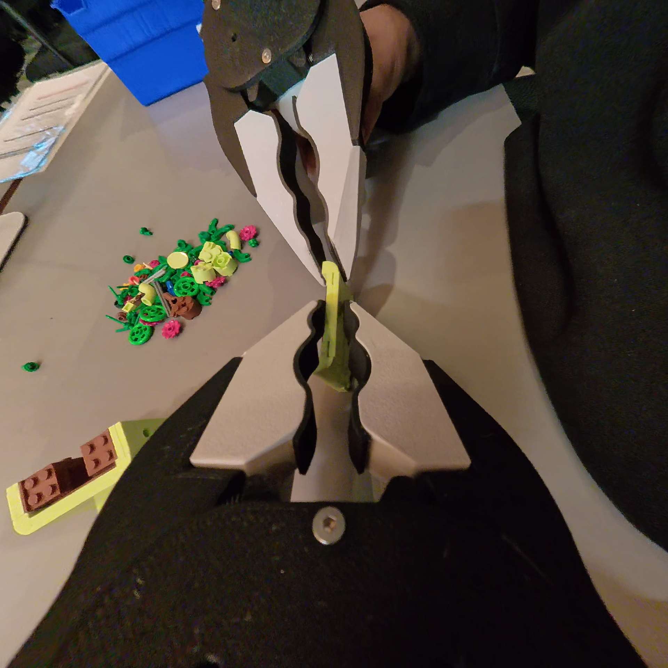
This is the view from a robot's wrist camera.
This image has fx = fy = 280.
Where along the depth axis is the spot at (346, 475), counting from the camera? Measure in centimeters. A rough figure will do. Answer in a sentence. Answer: I'd say 15 cm.
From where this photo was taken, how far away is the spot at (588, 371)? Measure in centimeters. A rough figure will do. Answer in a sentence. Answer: That's 12 cm.
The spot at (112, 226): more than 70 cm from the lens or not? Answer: no
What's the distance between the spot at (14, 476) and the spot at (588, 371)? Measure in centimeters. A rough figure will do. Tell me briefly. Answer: Estimated: 35 cm.
